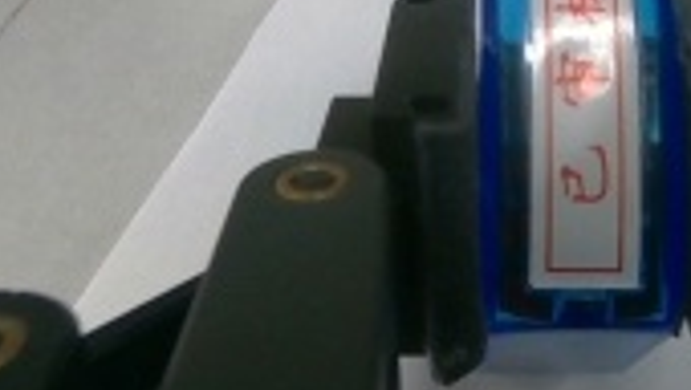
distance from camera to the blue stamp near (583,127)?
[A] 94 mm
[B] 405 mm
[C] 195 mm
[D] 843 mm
A
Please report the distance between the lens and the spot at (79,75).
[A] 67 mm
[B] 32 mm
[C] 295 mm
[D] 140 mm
D
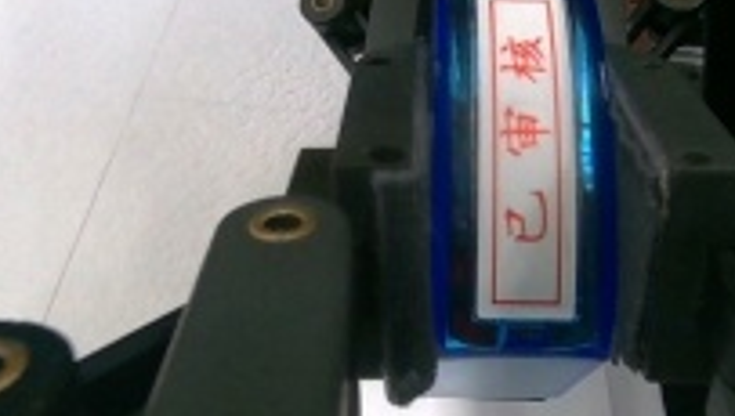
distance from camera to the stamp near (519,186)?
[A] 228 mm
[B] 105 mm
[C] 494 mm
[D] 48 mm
B
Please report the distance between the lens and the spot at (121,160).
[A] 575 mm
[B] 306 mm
B
